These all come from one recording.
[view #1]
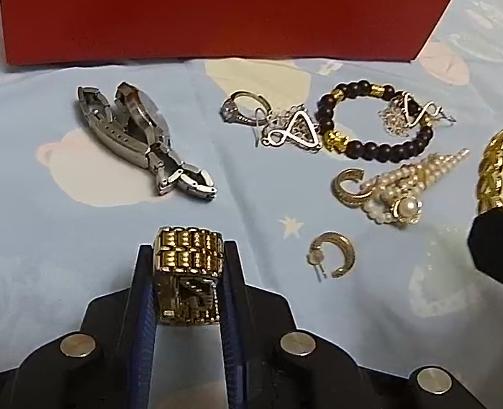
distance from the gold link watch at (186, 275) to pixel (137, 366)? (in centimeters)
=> 3.4 centimeters
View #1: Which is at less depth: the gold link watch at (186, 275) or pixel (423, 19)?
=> the gold link watch at (186, 275)
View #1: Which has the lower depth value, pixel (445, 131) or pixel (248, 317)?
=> pixel (248, 317)
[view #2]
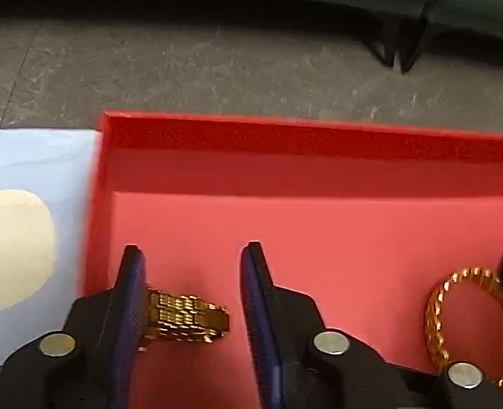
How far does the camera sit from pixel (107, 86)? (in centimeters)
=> 74.0 centimeters
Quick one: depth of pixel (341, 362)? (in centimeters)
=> 7.9 centimeters
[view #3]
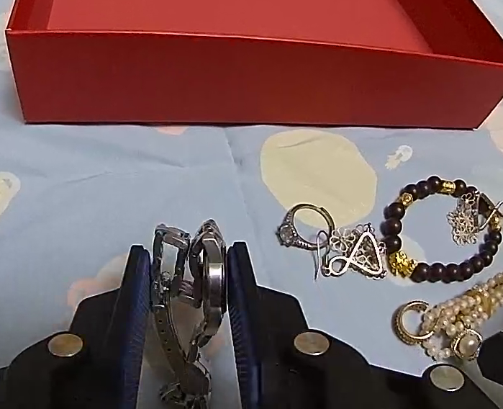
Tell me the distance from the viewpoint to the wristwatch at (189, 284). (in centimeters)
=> 11.7 centimeters
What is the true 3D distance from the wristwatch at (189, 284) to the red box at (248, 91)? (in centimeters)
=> 9.0 centimeters
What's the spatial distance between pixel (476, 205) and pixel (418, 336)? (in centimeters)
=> 7.8 centimeters
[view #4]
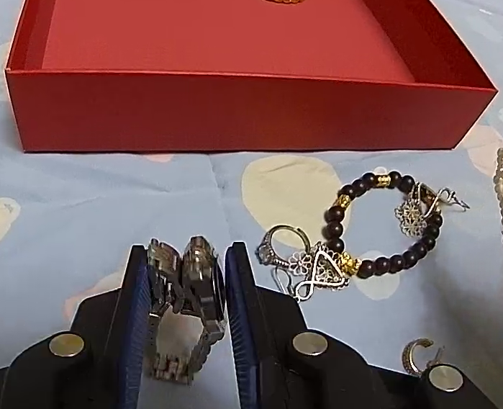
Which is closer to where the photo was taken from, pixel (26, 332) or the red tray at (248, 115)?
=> pixel (26, 332)
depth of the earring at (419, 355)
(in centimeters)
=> 17.7 centimeters
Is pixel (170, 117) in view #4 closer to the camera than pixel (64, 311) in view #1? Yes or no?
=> no
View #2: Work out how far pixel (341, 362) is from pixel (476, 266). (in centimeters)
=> 14.7 centimeters
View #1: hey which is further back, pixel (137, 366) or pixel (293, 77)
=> pixel (293, 77)
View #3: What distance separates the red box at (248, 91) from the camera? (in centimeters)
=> 17.5 centimeters
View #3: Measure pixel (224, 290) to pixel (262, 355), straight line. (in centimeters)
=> 3.5 centimeters
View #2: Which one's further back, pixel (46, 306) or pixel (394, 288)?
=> pixel (394, 288)
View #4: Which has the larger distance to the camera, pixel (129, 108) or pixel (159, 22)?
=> pixel (159, 22)
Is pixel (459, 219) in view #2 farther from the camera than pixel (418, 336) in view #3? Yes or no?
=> yes
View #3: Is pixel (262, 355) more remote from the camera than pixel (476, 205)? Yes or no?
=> no
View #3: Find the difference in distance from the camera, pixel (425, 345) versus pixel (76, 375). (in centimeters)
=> 8.7 centimeters
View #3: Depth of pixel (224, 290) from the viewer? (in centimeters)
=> 11.5 centimeters
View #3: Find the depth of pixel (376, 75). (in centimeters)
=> 17.9 centimeters
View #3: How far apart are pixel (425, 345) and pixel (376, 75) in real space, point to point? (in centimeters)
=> 11.2 centimeters
